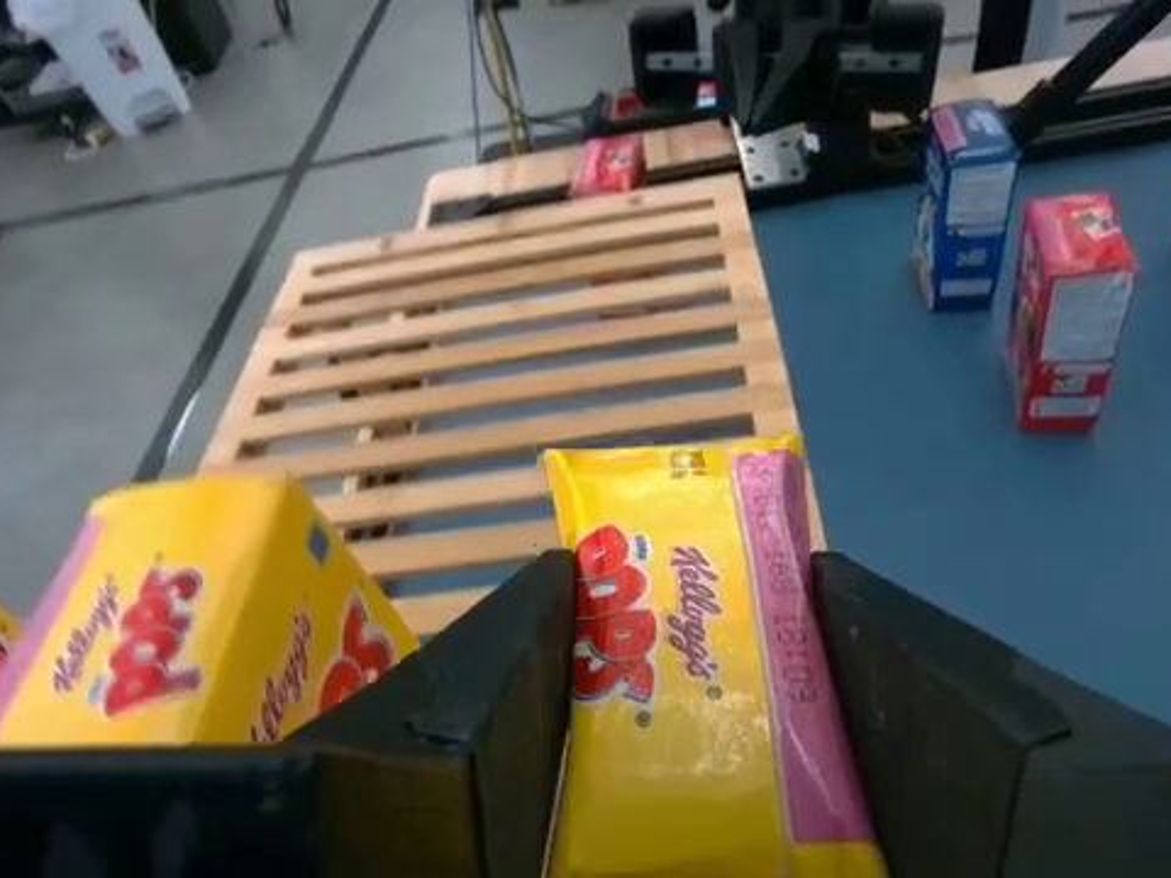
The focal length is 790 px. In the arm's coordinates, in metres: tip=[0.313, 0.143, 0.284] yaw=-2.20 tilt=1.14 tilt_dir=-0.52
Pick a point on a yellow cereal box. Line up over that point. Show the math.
Yellow cereal box: at (215, 623)
Going straight down, the gripper lands at: (694, 584)
Offset right in the picture ≈ -0.075 m
Offset up in the picture ≈ 0.003 m
Picture right, in the arm's axes = (cos(yaw), sin(yaw)) = (cos(-2.20), sin(-2.20)) = (-0.589, -0.808)
Picture up, in the arm's axes = (-sin(yaw), cos(yaw)) = (0.808, -0.589)
Move = offset right × picture right + offset up × picture up = -0.075 × (-0.589, -0.808) + 0.003 × (0.808, -0.589) = (0.047, 0.059) m
Target = tip + move = (0.313, 0.143) + (0.047, 0.059) = (0.360, 0.202) m
Length of the move = √(0.047² + 0.059²) = 0.075 m
Already lined up (within 0.02 m)? 0.075 ≥ 0.02, so no
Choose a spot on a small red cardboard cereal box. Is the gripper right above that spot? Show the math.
Small red cardboard cereal box: at (1079, 269)
Going straight down, the gripper lands at: (694, 584)
Offset right in the picture ≈ 0.183 m
Offset up in the picture ≈ 0.273 m
Picture right, in the arm's axes = (cos(yaw), sin(yaw)) = (cos(-2.20), sin(-2.20)) = (-0.589, -0.808)
Picture up, in the arm's axes = (-sin(yaw), cos(yaw)) = (0.808, -0.589)
Move = offset right × picture right + offset up × picture up = 0.183 × (-0.589, -0.808) + 0.273 × (0.808, -0.589) = (0.113, -0.309) m
Target = tip + move = (0.313, 0.143) + (0.113, -0.309) = (0.426, -0.166) m
Length of the move = √(0.113² + (-0.309)²) = 0.329 m
Lined up (within 0.02 m)? 0.329 ≥ 0.02, so no
